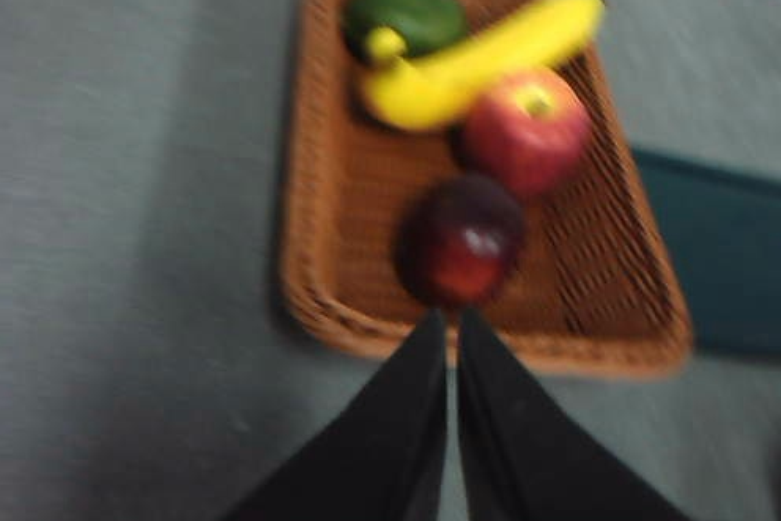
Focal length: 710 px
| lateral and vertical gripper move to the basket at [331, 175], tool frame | 0.061 m left and 0.061 m down. |
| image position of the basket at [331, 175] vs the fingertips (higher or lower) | Higher. |
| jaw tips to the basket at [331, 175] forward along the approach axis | 0.223 m. |
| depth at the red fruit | 0.383 m. |
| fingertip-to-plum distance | 0.202 m. |
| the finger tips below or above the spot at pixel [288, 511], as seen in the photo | Above. |
